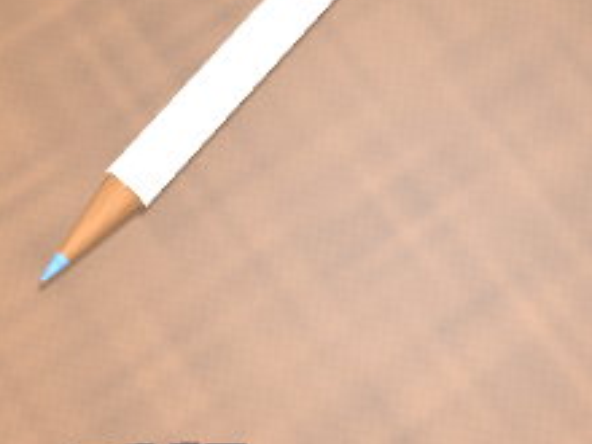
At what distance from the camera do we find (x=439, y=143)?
212mm

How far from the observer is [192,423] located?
0.20 metres

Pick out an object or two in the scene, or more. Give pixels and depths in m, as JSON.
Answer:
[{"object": "pencil", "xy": [294, 4], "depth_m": 0.207}]

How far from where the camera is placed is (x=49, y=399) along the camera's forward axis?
0.655ft

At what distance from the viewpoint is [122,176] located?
0.20 metres
